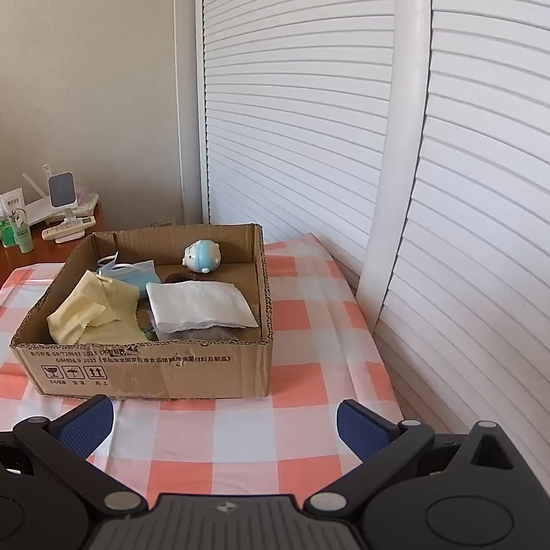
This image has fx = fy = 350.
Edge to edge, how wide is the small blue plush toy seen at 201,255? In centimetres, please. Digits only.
5.1
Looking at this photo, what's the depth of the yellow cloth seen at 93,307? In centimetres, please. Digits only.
35.2
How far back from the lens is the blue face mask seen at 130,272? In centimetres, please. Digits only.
42.4
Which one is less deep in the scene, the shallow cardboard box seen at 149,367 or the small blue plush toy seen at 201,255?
shallow cardboard box
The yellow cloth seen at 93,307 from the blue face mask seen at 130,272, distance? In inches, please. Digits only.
3.4
